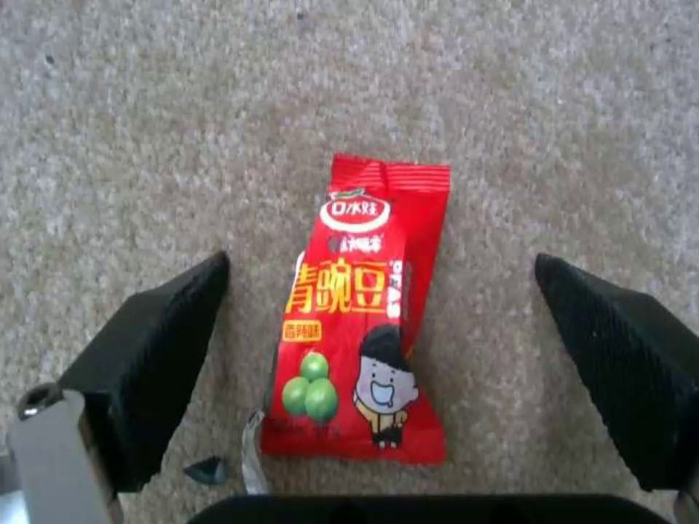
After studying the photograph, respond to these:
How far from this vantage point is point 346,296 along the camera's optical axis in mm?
106

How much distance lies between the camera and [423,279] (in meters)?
0.115

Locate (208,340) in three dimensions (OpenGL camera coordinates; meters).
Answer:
(-0.043, -0.018, -0.108)

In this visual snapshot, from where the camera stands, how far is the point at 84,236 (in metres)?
0.120

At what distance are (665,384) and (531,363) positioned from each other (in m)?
0.048

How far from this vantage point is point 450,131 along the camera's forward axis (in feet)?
0.425

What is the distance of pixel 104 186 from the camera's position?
0.122m

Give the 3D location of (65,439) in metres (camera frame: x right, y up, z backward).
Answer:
(-0.051, -0.024, -0.063)

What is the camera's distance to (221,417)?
0.380 feet

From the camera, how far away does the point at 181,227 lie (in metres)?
0.123

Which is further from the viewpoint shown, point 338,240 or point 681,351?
point 338,240

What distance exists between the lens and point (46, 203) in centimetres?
12.0

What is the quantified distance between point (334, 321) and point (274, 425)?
0.029 m

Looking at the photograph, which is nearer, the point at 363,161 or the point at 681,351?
the point at 681,351

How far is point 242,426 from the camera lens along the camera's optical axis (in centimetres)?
11.6

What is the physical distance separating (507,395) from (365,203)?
68 millimetres

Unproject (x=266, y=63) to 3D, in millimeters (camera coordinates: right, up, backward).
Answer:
(-31, 54, -130)

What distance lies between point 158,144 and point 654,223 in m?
0.181

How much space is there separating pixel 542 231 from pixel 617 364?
0.162ft

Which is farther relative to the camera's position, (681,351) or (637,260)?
(637,260)

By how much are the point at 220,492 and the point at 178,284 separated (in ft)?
0.176
